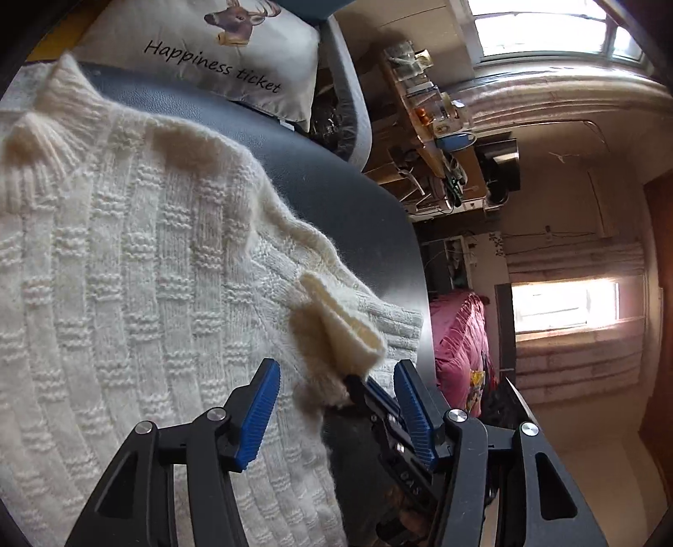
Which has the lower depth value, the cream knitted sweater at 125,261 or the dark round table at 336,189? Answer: the cream knitted sweater
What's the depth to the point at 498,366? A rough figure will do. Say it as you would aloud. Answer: ninety-one inches
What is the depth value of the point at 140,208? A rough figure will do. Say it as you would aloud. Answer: four inches
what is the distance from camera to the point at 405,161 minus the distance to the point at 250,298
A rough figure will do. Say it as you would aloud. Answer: thirty-three inches
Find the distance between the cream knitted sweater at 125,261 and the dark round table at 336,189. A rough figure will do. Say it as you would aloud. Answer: nine inches
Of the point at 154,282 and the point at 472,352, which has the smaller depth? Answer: the point at 154,282
